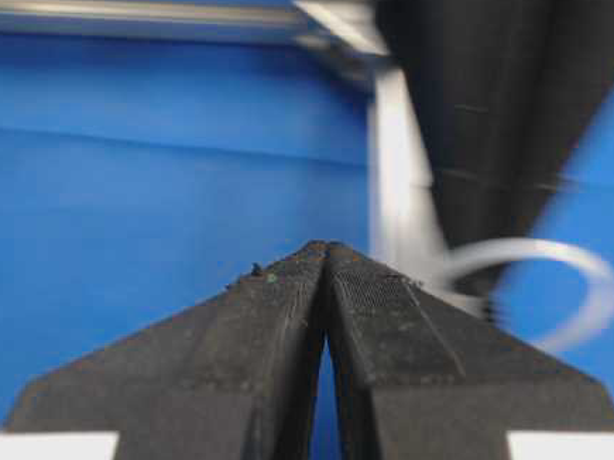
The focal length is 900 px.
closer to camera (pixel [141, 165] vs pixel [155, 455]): Pixel [155, 455]
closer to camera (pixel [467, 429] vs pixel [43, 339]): Pixel [467, 429]
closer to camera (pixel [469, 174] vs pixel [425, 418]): Pixel [425, 418]
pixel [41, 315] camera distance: 26.4 centimeters
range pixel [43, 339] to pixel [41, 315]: 0.8 centimeters
